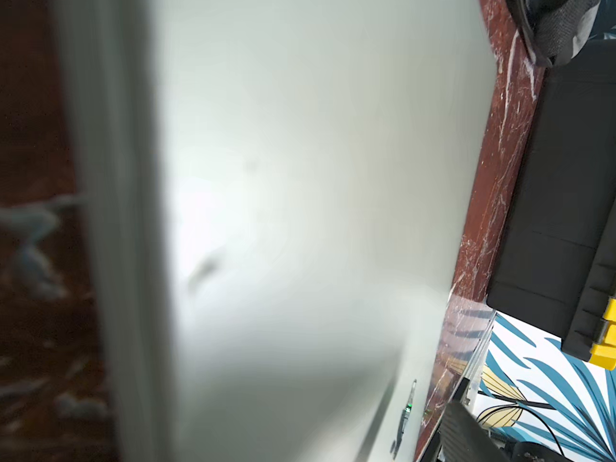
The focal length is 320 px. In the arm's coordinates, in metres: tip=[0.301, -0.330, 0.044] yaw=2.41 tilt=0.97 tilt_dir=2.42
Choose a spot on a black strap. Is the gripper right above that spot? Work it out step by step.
Black strap: pixel (556, 26)
Going straight down, the gripper lands at: (286, 374)
Gap right in the image ≈ 0.212 m
Gap up in the image ≈ 0.106 m
Image right, in the arm's axes = (cos(yaw), sin(yaw)) = (cos(2.41), sin(2.41)) = (-0.744, 0.668)
Image up, in the arm's axes = (-sin(yaw), cos(yaw)) = (-0.668, -0.744)
Move = gap right × image right + gap up × image up = 0.212 × (-0.744, 0.668) + 0.106 × (-0.668, -0.744) = (-0.229, 0.063) m
Target = tip + move = (0.301, -0.330) + (-0.229, 0.063) = (0.072, -0.267) m
Length of the move = √((-0.229)² + 0.063²) = 0.238 m
Lined up (within 0.02 m)? 0.238 ≥ 0.02, so no
